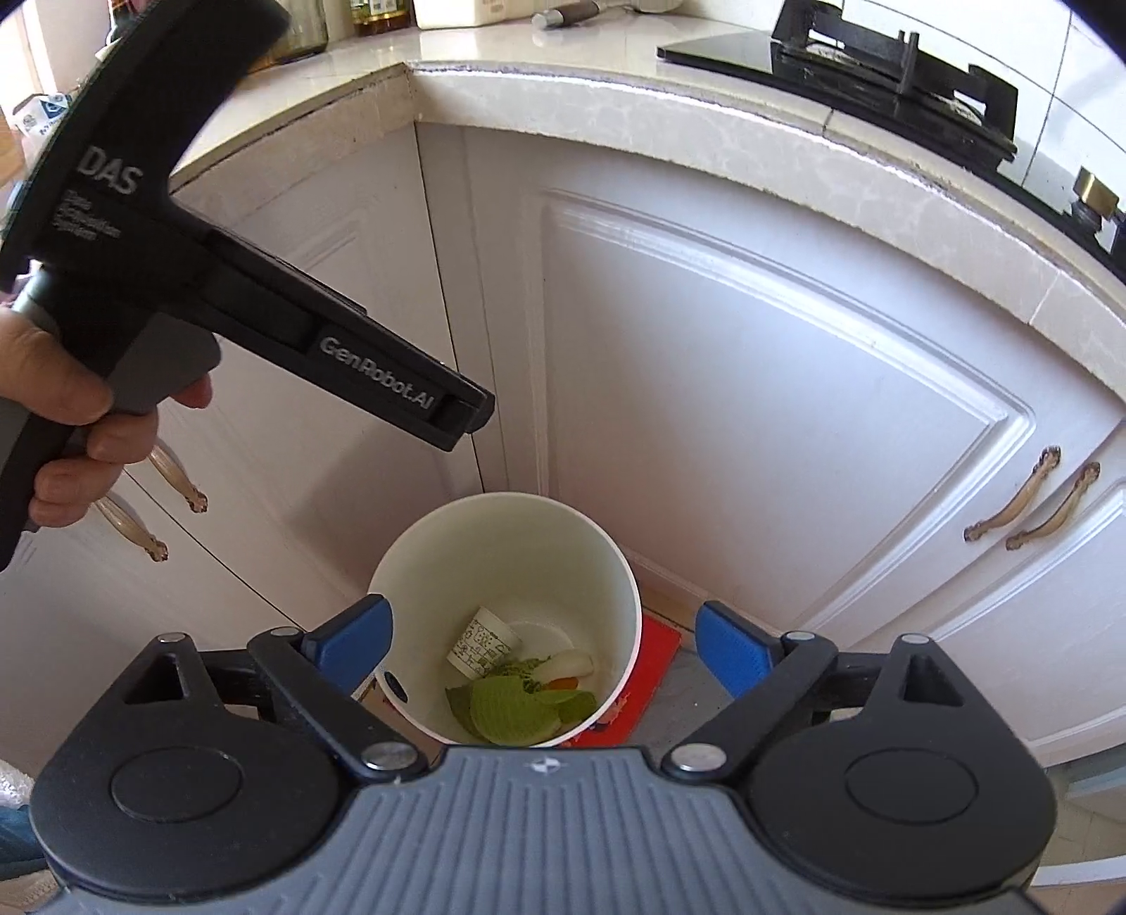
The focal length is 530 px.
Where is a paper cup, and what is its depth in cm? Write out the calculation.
Location: (485, 645)
Endpoints: (463, 632), (500, 662)
Size in the image = √((500 - 463)² + (662 - 632)²) = 48 px
True size ≈ 6.1 cm
Depth = focal length × true size / size in the image = 530 × 6.1 / 48 = 67.4 cm
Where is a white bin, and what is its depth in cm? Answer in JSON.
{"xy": [421, 563], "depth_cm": 52.2}
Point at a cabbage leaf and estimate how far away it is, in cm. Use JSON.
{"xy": [507, 708], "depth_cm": 59.6}
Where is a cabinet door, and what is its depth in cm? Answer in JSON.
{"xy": [739, 421], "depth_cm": 46.9}
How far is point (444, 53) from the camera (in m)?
0.296
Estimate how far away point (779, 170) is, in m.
0.238
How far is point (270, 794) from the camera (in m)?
0.043
